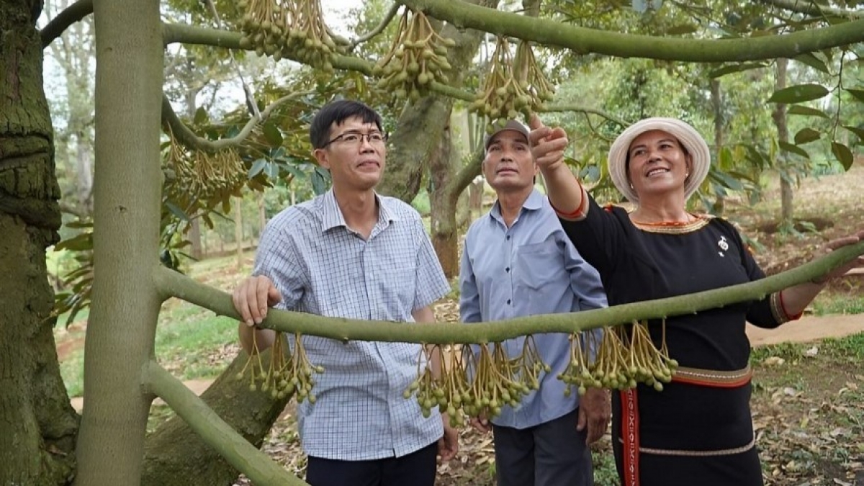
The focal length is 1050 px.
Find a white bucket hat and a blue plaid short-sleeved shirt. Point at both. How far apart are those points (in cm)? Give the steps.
White bucket hat: pixel (672, 129), depth ≈ 270.1 cm
Blue plaid short-sleeved shirt: pixel (358, 294), depth ≈ 261.7 cm
Offset across the image ≈ 90.9 cm
Depth offset = 270.1 − 261.7 = 8.4 cm
Distance = √(offset across the image² + depth offset²) = √(90.9² + 8.4²) = 91.3 cm
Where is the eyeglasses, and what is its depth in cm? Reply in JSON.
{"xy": [358, 138], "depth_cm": 261.8}
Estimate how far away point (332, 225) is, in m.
2.624
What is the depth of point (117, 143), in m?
1.853
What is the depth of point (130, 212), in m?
1.853
